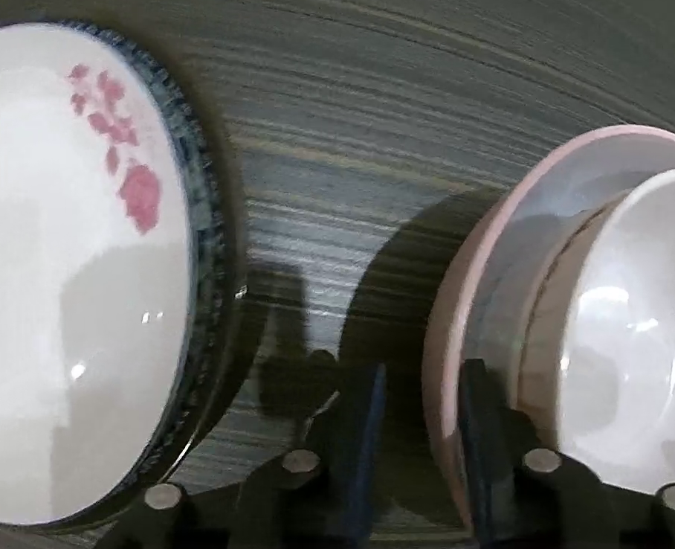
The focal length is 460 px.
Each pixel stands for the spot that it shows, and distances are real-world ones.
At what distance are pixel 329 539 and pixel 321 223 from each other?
0.385ft

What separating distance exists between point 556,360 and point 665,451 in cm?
10.5

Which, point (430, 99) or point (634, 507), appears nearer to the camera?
point (634, 507)

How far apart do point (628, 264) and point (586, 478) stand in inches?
4.01

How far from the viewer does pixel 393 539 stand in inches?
6.36

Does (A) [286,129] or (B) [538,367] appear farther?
(A) [286,129]

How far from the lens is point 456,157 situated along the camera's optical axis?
17.6 cm

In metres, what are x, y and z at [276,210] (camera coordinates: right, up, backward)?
(-0.022, 0.023, -0.165)

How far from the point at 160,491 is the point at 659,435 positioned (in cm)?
17.3

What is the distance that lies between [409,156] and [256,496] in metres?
0.14

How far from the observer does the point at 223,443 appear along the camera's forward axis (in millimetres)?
156

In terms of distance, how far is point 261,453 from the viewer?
0.16 metres

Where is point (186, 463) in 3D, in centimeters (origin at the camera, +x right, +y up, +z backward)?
(-5.8, -6.9, -15.4)

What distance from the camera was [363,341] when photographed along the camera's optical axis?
0.545ft

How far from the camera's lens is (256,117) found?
0.544 feet

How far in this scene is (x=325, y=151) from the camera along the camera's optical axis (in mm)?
169

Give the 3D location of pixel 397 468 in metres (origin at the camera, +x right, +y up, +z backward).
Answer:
(0.020, -0.074, -0.164)

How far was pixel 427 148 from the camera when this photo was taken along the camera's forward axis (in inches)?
6.86

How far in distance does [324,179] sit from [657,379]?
15.2cm

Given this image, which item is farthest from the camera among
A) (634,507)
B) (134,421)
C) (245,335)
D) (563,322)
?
(245,335)

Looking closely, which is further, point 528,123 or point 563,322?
point 528,123

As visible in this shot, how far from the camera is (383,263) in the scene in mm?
169

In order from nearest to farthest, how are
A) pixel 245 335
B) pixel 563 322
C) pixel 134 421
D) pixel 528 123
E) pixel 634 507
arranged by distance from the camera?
pixel 634 507 < pixel 563 322 < pixel 134 421 < pixel 245 335 < pixel 528 123
